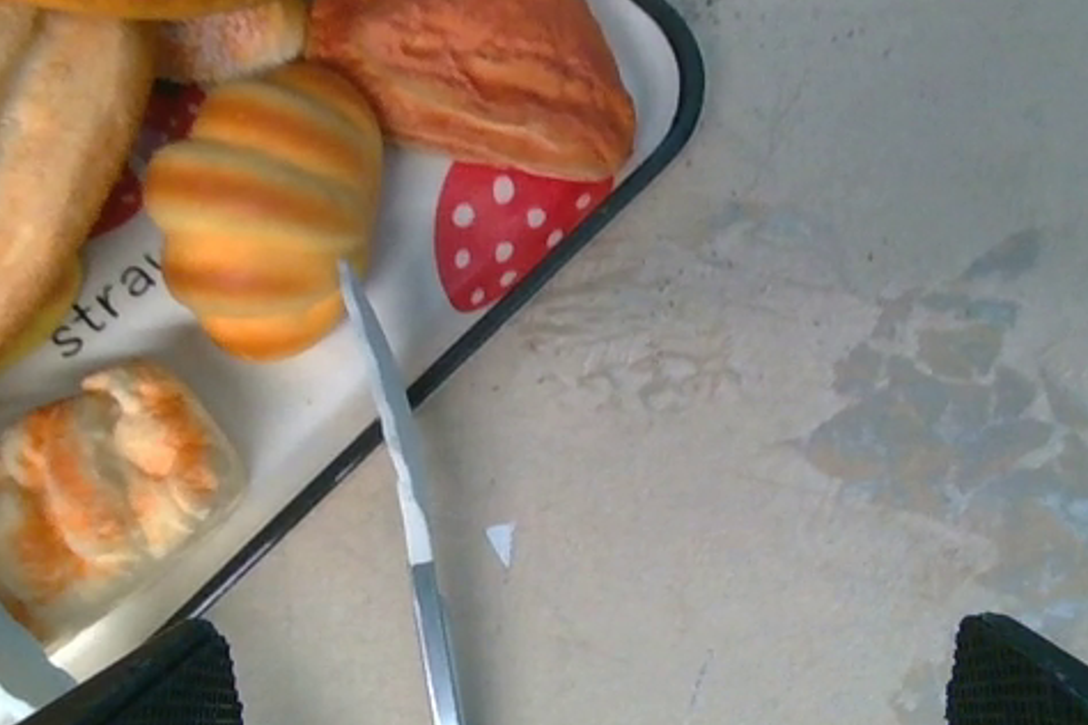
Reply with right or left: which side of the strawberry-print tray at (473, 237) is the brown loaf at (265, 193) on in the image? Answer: Left.
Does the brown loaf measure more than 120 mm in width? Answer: No.
